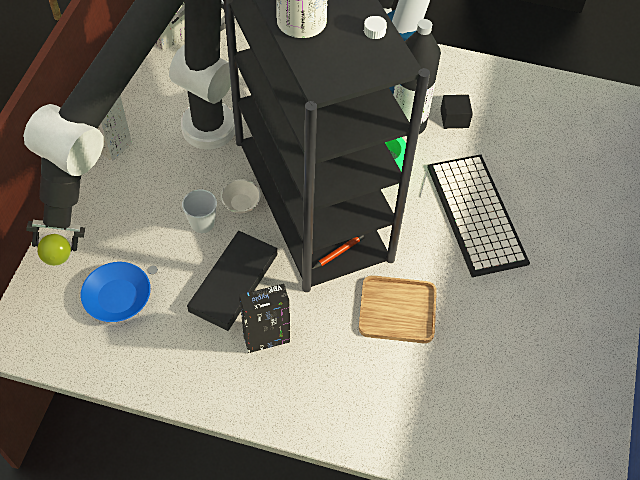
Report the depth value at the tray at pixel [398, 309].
Roughly 1.78 meters.
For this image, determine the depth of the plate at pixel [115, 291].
Roughly 1.79 meters.
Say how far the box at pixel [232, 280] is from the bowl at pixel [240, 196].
Roughly 0.23 meters.
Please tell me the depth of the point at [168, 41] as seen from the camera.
Roughly 2.15 meters.
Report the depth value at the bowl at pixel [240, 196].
Roughly 1.93 meters.
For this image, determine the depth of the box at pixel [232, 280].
Roughly 1.78 meters.
